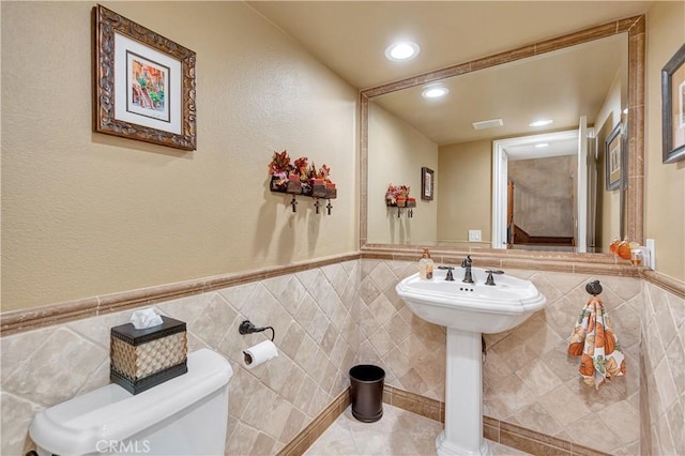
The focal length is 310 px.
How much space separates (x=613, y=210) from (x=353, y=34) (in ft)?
5.32

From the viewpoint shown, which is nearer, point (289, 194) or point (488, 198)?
point (289, 194)

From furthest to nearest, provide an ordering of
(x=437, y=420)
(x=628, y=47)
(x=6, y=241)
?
(x=437, y=420), (x=628, y=47), (x=6, y=241)

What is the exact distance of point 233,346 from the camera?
1.31 meters

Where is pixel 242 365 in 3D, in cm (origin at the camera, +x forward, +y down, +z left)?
(135, 60, 44)

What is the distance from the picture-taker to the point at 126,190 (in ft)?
3.28

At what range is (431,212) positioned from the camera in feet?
7.22

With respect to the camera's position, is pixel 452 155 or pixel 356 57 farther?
pixel 452 155

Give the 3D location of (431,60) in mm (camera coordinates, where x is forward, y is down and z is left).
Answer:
(1878, -1015, -542)

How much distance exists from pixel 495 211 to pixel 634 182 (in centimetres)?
66

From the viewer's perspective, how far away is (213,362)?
3.46ft

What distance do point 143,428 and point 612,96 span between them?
241 cm

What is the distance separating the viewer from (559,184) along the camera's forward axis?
1797 millimetres

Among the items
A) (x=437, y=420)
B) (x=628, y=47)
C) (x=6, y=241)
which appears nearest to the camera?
(x=6, y=241)

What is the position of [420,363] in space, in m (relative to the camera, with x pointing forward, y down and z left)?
(2.04, 0.89, -0.51)

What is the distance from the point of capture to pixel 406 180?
2.27 m

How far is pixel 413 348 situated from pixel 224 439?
136cm

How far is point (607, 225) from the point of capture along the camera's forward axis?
1.62 meters

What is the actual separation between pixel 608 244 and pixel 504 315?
2.42 ft

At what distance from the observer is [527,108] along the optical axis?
6.22 feet

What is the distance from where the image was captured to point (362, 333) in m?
2.22

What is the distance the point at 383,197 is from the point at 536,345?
130 centimetres

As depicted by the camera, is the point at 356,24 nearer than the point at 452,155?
Yes
